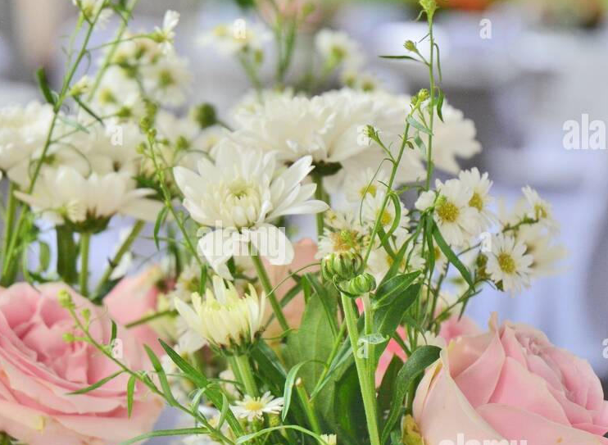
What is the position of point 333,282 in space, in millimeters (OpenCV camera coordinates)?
(10, 21, 400)

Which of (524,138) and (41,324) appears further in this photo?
(524,138)

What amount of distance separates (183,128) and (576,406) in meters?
0.25

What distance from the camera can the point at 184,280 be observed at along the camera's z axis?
50 cm

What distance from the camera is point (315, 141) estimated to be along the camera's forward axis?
449 millimetres

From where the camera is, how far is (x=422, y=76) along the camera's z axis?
3.58 metres

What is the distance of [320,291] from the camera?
0.44 meters

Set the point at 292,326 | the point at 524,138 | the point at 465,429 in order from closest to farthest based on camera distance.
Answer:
1. the point at 465,429
2. the point at 292,326
3. the point at 524,138

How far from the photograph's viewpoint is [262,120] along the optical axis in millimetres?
447

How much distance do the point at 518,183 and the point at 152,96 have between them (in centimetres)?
343

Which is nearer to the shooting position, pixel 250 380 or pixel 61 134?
pixel 250 380

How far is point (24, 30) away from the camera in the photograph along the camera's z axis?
3546mm

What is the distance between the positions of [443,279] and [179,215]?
0.12 meters

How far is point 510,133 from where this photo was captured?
4109mm

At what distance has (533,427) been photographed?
421 millimetres

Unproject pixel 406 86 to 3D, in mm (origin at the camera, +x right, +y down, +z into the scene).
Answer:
(307, -407, 3431)

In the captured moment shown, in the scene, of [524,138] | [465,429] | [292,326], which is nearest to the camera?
[465,429]

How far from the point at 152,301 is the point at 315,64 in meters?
2.13

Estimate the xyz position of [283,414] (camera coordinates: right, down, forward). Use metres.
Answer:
(-0.01, 0.07, 0.41)

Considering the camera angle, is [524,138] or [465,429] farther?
[524,138]

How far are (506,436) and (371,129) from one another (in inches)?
5.0

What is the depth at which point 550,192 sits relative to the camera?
3385 mm

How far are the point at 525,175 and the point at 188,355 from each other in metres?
3.34
